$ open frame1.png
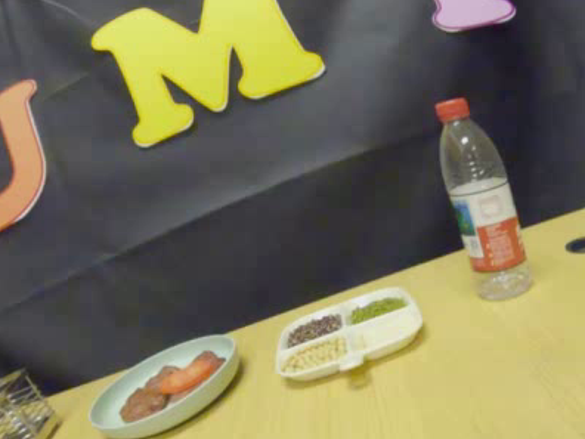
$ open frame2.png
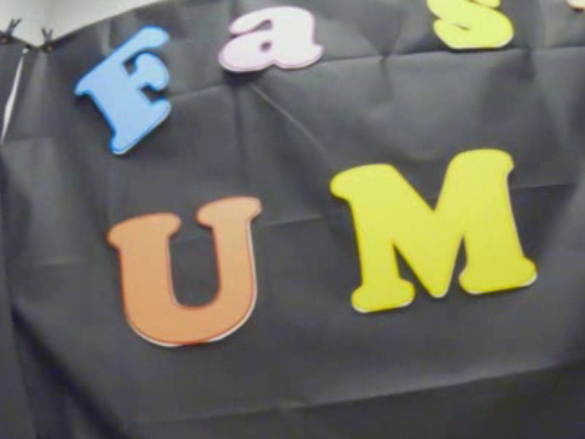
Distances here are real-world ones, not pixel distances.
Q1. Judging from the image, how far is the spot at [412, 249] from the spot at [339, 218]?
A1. 15.5 cm

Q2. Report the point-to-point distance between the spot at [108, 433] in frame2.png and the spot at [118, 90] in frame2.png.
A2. 87.9 cm

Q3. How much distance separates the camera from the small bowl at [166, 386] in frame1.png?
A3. 52.3 cm

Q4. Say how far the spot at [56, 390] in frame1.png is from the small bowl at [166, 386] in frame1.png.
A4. 49.0 cm

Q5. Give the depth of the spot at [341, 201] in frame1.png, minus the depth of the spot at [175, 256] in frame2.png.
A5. -12.3 cm

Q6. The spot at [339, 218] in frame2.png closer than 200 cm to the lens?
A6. yes

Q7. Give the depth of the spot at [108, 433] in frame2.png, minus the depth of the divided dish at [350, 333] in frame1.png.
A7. 35.5 cm

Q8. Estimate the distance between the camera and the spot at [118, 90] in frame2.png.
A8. 105.1 cm

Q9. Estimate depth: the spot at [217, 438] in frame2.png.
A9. 81.5 cm

